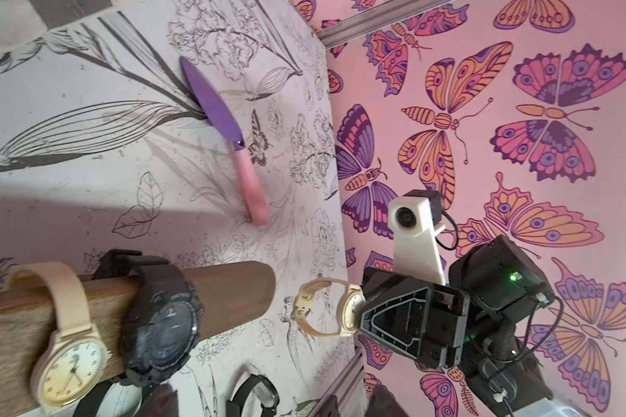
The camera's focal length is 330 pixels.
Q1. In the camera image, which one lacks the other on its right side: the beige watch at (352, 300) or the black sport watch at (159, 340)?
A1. the beige watch

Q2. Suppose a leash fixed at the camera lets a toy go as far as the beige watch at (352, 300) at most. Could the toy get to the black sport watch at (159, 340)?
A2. yes

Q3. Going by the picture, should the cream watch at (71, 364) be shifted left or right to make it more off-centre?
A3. left

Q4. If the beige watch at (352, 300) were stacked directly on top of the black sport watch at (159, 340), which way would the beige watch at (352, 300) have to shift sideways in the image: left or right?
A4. left

